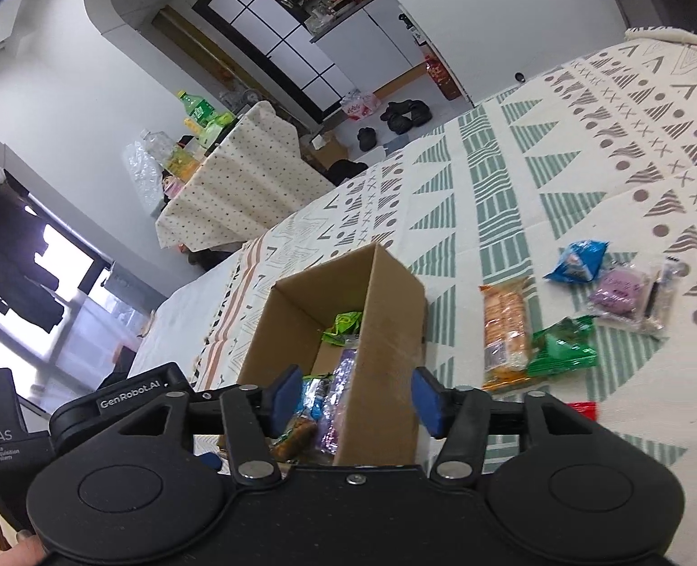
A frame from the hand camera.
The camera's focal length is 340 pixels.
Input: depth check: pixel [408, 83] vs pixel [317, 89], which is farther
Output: pixel [317, 89]
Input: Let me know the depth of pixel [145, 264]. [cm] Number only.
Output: 156
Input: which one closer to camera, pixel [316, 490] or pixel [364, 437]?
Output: pixel [316, 490]
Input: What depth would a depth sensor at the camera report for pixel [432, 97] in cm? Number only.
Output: 178
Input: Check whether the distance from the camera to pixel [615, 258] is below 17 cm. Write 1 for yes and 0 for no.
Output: 0
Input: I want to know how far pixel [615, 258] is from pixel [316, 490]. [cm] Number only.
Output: 29
